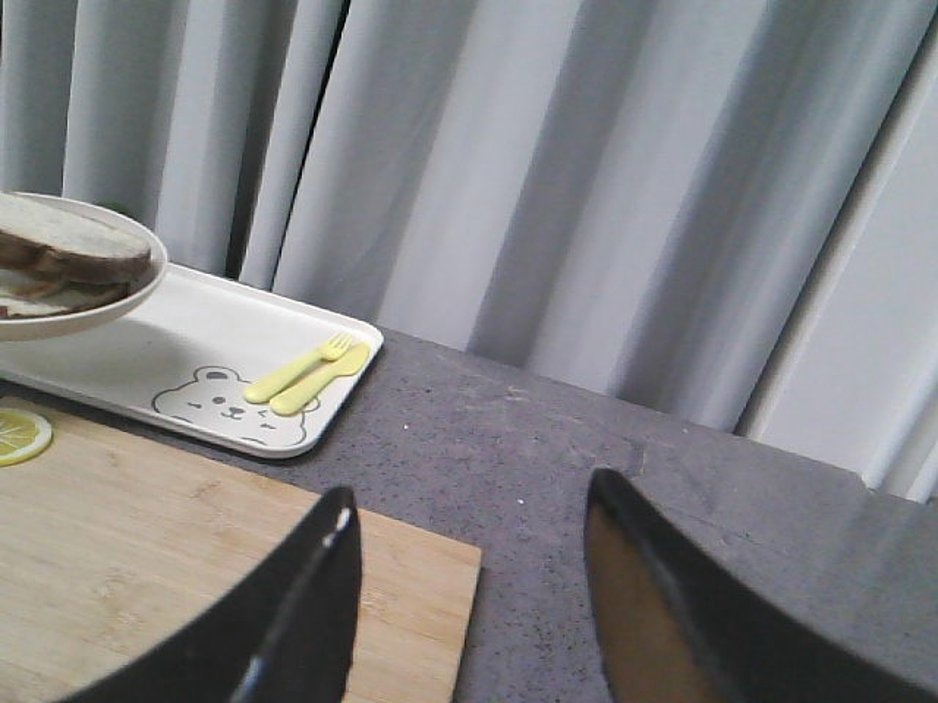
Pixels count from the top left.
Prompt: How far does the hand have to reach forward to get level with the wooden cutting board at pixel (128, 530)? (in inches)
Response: 9.1 inches

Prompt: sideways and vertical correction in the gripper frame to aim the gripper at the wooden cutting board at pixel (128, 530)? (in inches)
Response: 7.3 inches to the left and 6.5 inches down

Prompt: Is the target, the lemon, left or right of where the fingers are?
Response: left

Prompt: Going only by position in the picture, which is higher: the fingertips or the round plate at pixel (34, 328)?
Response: the round plate at pixel (34, 328)

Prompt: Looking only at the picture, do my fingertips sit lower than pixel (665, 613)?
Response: no

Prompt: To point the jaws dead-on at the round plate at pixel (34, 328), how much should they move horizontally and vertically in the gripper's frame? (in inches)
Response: 10.4 inches to the left and 3.1 inches down

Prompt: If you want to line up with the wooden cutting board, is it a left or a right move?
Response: left

